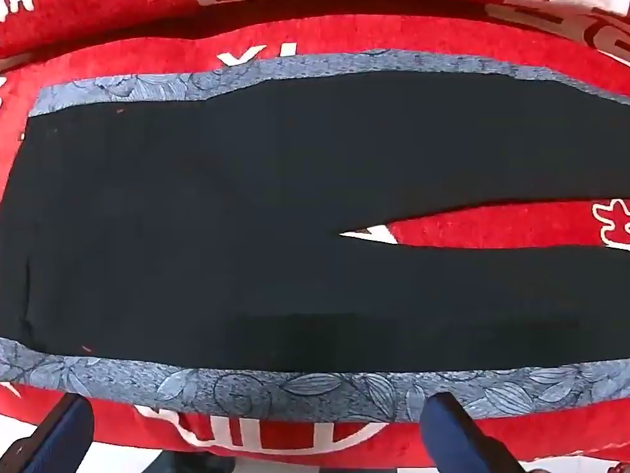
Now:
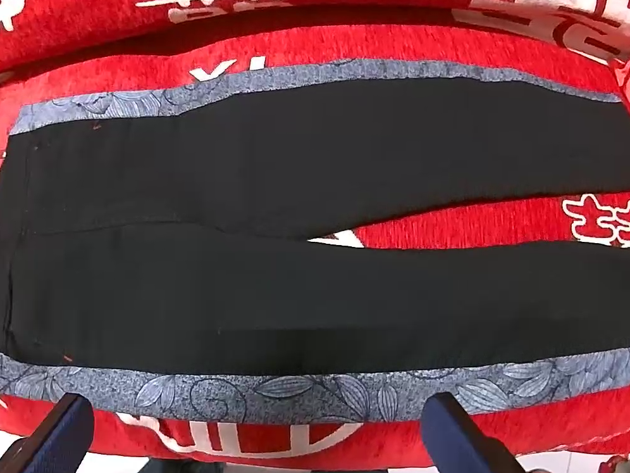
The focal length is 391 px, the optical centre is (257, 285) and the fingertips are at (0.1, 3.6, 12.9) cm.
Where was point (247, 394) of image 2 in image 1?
[272, 390]
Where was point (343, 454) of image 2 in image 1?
[367, 453]
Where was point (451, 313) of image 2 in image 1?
[482, 315]
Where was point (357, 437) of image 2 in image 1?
[381, 437]
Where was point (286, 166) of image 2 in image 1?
[318, 157]
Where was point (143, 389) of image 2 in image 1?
[165, 382]
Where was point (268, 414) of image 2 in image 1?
[293, 411]
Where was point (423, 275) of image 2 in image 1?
[456, 274]
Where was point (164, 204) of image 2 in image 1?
[190, 192]
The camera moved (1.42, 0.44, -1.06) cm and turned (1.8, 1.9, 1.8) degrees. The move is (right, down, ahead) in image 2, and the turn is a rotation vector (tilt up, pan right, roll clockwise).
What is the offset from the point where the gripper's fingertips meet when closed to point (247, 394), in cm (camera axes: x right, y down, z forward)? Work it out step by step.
Match in image 1: (272, 390)
Lens distortion: too large to triangulate
Estimated depth: about 32.1 cm
Right of the camera: about -0.9 cm
Down from the camera: about 9.2 cm
Offset = (right, down, depth) - fingertips = (-0.9, 9.2, 32.1) - (0.1, 3.6, 12.9) = (-1.0, 5.6, 19.2) cm
Between the fingers? no
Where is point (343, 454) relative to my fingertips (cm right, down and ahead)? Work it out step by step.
Match in image 1: (367, 453)
Lens distortion: too large to triangulate
Estimated depth: about 34.3 cm
Right of the camera: about 8.3 cm
Down from the camera: about 16.2 cm
Offset = (right, down, depth) - fingertips = (8.3, 16.2, 34.3) - (0.1, 3.6, 12.9) = (8.2, 12.6, 21.4) cm
Between the fingers? no
